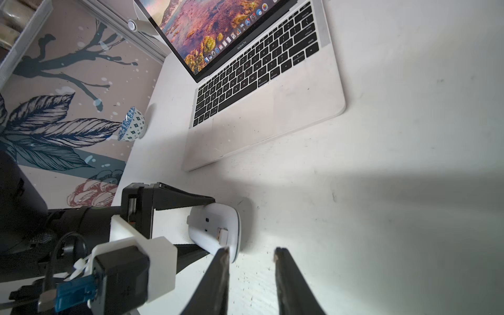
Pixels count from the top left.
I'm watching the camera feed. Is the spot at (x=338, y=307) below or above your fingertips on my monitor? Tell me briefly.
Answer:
The spot at (x=338, y=307) appears below the fingertips in the frame.
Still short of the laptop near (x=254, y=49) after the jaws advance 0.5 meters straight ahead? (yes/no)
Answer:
no
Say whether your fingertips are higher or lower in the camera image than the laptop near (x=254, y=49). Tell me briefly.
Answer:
The fingertips are lower in the camera image.
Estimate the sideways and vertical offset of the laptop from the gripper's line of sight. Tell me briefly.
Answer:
0.001 meters right and 0.106 meters up should do it.
